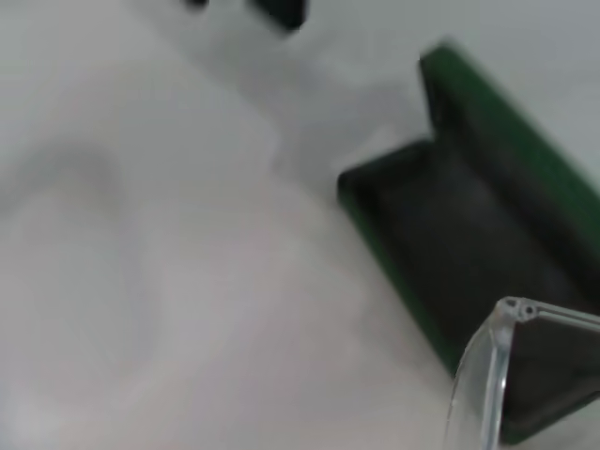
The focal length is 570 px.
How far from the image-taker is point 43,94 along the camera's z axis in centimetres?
39.9

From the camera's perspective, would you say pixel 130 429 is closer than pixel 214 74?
Yes

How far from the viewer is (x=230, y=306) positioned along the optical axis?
11.69 inches

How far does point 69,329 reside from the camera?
0.296 m

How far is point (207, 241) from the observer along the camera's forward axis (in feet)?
1.048

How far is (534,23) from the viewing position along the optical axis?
0.393 meters

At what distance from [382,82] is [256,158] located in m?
0.100

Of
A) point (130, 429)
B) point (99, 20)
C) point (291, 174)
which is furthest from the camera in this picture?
point (99, 20)

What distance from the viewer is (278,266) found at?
0.308 metres

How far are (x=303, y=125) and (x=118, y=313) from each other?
159 millimetres

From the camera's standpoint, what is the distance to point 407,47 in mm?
391

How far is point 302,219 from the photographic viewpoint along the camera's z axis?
1.060 feet

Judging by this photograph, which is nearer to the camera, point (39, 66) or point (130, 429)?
point (130, 429)

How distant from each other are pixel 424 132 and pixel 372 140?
3.3 centimetres

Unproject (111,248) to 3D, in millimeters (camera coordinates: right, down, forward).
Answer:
(-106, 13, 322)

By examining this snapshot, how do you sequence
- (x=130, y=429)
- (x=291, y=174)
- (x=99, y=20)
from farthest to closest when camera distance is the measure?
(x=99, y=20)
(x=291, y=174)
(x=130, y=429)

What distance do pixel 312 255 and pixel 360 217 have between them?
34 millimetres

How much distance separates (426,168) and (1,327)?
24.5 cm

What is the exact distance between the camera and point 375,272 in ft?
0.997

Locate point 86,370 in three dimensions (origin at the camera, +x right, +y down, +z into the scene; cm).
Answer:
(-10.5, 7.2, 28.3)

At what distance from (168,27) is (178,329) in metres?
0.243

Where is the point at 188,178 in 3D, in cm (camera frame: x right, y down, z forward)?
(-6.8, -2.8, 34.5)

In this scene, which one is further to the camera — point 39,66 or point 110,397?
point 39,66
